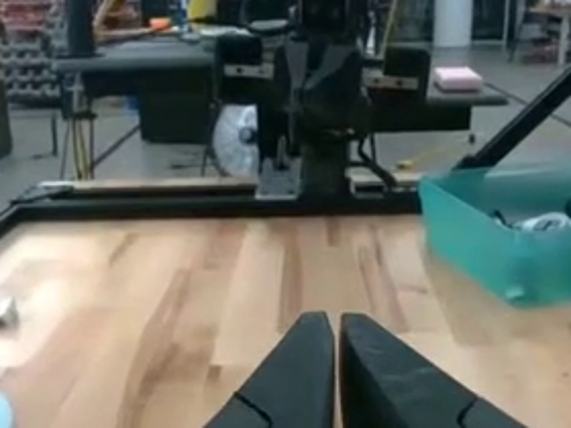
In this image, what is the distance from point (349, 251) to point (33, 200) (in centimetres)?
31.1

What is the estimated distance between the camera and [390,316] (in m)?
0.428

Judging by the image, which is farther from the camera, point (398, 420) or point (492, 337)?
point (492, 337)

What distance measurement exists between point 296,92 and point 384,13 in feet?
0.324

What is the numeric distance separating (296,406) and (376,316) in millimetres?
365

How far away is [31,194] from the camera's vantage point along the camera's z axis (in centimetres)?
63.3

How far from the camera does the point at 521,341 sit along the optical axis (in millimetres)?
397

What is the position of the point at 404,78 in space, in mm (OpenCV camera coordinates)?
(105, -120, 590)

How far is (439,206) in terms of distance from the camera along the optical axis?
50.9cm

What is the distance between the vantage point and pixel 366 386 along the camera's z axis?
82mm

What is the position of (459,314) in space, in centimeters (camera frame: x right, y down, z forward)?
(11.2, 6.5, 42.5)

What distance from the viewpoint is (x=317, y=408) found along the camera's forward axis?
0.071 m

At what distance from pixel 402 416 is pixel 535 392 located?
317 mm

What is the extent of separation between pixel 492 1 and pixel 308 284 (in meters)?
3.233

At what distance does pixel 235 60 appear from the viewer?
1.919ft

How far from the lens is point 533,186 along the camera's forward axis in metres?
0.572

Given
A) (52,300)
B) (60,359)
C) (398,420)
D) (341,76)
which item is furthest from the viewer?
(341,76)

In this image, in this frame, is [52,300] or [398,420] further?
[52,300]

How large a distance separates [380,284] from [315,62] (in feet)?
0.640

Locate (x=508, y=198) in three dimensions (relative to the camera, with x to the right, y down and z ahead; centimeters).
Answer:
(19.1, -1.3, 56.9)

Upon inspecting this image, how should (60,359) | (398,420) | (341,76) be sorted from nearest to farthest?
(398,420), (60,359), (341,76)

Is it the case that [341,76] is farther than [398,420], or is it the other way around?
[341,76]

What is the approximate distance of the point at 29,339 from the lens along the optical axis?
0.415 m
